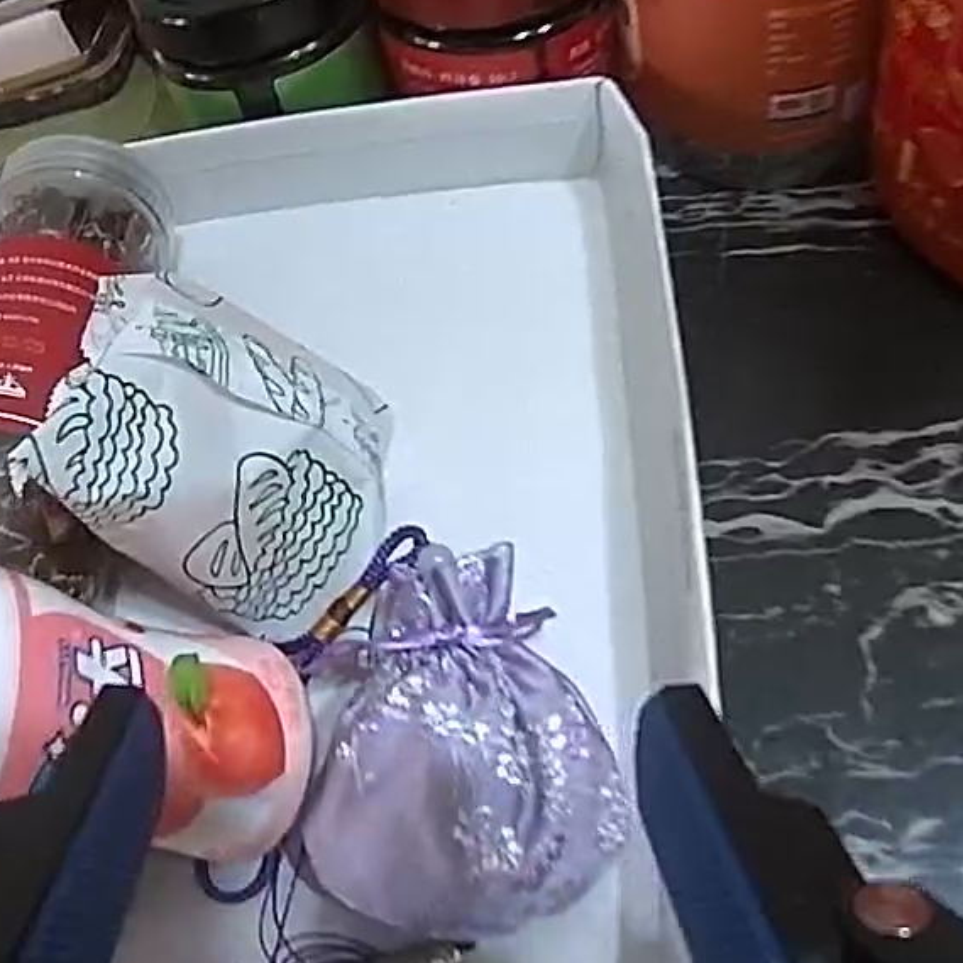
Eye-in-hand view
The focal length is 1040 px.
Any idea how wide the purple drawstring sachet at (461, 770) is?
Answer: 5.9 centimetres
What's the z-distance of the purple drawstring sachet at (461, 770) from the camera?
Answer: 18.9 centimetres
